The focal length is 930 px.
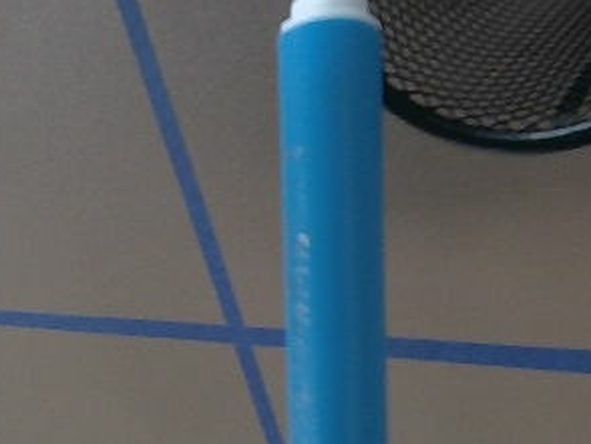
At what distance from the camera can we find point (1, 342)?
517mm

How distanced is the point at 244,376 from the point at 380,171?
0.31 m

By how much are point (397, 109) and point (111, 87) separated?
20.2 centimetres

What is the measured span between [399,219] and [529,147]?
5.94 inches

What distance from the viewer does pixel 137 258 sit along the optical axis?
0.42m

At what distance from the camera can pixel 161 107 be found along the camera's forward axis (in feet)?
1.22

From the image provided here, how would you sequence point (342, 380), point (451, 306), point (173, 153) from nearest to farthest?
point (342, 380), point (451, 306), point (173, 153)

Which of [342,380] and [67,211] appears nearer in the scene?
[342,380]

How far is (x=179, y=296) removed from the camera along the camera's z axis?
1.382 feet

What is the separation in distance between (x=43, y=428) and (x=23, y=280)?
11.2 cm

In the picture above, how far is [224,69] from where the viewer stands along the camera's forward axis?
349 millimetres

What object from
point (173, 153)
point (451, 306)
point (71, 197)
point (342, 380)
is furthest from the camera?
point (71, 197)

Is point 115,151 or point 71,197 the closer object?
point 115,151

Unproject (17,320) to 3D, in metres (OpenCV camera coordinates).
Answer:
(-0.152, 0.053, 0.497)

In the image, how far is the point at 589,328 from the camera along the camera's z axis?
1.056 ft

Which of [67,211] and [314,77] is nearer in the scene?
[314,77]

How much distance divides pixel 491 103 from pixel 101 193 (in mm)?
244

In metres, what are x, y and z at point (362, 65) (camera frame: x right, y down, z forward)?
(0.009, -0.021, 0.127)

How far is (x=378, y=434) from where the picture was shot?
5.05 inches

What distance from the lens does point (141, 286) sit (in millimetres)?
430

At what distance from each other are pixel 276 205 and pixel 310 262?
241 millimetres

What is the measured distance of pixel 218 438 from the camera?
45.8 cm

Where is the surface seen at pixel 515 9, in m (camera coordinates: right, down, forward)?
(0.058, -0.056, 0.256)
